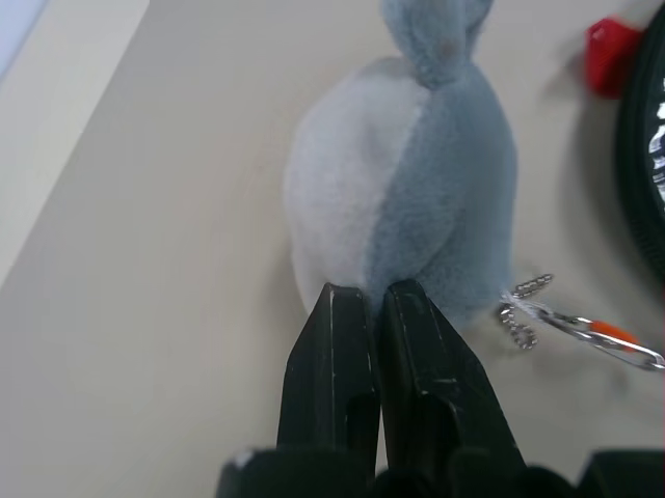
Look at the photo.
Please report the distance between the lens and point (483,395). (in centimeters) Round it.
About 6 centimeters
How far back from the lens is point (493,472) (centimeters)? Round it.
About 5 centimeters
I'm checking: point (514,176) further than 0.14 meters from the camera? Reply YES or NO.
NO
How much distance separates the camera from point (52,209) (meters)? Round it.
About 0.27 meters
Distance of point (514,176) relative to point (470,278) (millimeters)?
About 29 millimeters
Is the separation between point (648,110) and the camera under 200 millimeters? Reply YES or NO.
YES
